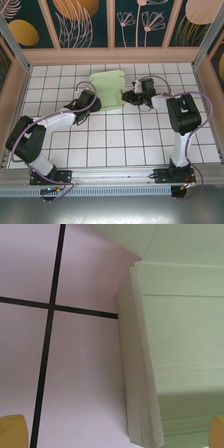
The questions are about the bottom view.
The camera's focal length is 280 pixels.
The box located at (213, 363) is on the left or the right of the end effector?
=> right
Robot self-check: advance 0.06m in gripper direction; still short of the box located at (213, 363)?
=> yes
